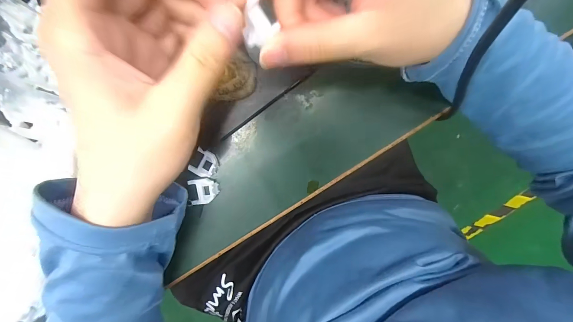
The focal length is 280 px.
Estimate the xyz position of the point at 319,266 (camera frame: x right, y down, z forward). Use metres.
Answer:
(0.039, 0.125, 0.327)

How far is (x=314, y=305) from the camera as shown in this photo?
0.303 m

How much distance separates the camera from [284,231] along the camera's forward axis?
0.411m

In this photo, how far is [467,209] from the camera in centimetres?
107.3

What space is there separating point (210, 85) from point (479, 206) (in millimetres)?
1243

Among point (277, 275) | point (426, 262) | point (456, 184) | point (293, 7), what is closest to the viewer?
point (293, 7)

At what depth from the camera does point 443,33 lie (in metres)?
0.151

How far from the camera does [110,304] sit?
17.6 cm

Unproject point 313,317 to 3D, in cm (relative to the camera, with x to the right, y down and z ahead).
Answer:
(2.8, 16.7, 29.5)

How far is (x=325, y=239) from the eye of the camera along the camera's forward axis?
34.8 cm

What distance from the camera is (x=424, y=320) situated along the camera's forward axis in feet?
0.771

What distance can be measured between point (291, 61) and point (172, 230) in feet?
0.454

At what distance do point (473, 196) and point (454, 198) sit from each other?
2.86 inches

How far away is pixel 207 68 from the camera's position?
132 millimetres

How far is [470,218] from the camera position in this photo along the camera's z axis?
3.554 feet

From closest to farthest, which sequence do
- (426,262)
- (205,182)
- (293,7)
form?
(293,7) → (205,182) → (426,262)

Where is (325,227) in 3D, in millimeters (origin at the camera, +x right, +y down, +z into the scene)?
(52, 88, 365)

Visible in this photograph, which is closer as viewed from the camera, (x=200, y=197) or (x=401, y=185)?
(x=200, y=197)

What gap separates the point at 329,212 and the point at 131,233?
27.6cm

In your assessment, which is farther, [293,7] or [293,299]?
[293,299]

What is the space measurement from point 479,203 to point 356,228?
975mm

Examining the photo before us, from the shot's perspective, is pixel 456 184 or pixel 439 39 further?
pixel 456 184

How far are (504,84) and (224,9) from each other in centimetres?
18.6
